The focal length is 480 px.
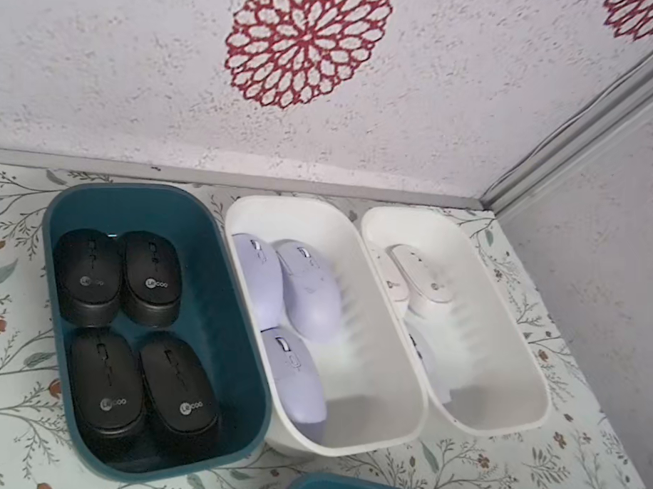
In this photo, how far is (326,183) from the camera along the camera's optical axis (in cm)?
71.7

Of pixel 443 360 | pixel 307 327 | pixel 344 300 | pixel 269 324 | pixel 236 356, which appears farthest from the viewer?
pixel 443 360

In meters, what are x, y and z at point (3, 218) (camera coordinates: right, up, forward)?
(-0.307, 0.026, 0.399)

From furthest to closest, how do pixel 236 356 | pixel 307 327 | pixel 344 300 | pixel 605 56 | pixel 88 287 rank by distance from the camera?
pixel 605 56 > pixel 344 300 > pixel 307 327 > pixel 236 356 > pixel 88 287

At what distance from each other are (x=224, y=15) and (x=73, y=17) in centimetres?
14.3

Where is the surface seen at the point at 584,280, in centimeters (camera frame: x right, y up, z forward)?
(34.9, -5.2, 82.4)

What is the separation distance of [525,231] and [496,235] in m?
0.092

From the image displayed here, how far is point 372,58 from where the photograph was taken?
1.894ft

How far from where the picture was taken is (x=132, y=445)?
0.346 metres

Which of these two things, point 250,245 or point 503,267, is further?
point 503,267

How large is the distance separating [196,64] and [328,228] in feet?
0.718

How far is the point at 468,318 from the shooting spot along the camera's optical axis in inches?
25.12

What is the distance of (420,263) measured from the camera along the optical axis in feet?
2.112

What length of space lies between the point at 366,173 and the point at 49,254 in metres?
0.494

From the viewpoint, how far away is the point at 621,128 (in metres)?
0.786

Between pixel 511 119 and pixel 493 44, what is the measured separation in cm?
15.1

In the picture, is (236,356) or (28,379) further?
(236,356)

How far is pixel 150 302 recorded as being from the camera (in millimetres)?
408

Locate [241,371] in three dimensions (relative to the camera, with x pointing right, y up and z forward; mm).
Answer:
(-74, -104, 409)

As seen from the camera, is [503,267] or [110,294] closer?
[110,294]

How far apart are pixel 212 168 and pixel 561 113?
0.488 metres

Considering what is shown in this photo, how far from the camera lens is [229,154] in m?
0.605

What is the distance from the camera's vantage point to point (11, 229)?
397 millimetres
